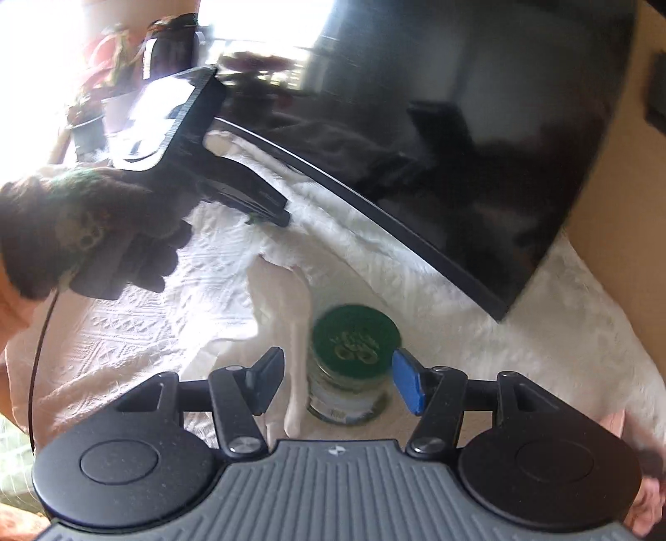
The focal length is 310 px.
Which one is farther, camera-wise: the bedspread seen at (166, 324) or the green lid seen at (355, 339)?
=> bedspread
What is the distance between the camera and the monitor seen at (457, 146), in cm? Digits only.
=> 22.1
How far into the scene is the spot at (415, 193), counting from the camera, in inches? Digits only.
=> 10.6
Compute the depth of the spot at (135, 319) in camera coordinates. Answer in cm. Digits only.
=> 28.3
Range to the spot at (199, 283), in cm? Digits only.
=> 30.1
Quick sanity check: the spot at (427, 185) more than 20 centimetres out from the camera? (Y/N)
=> Y
